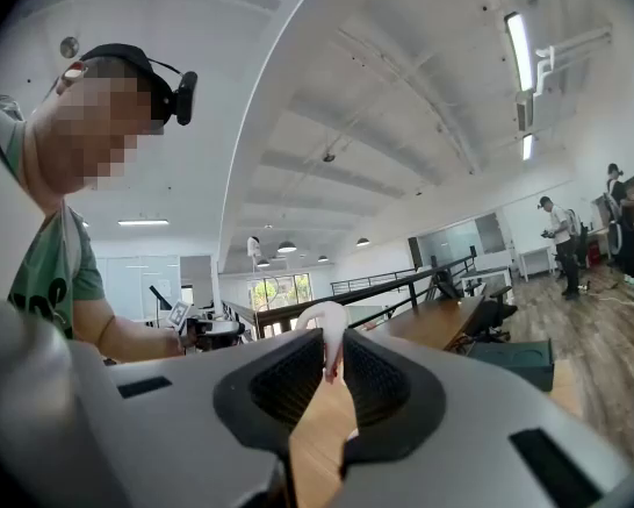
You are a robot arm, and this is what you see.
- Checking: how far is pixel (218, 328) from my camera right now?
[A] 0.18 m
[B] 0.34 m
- [B] 0.34 m
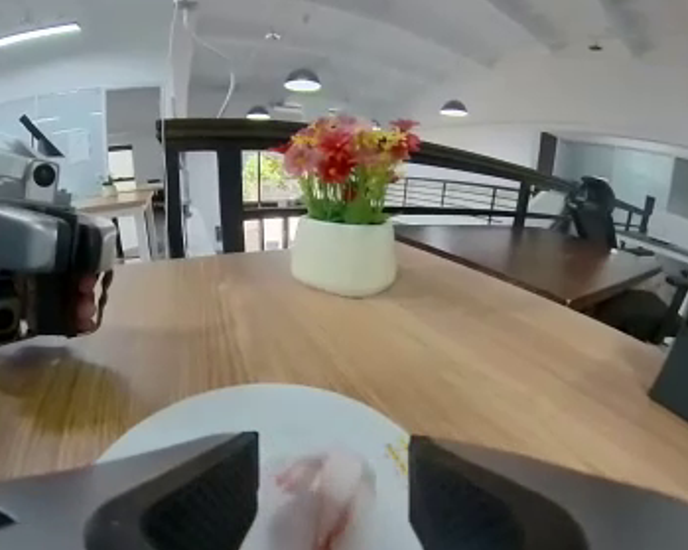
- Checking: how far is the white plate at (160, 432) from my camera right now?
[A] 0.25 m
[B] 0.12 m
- [B] 0.12 m
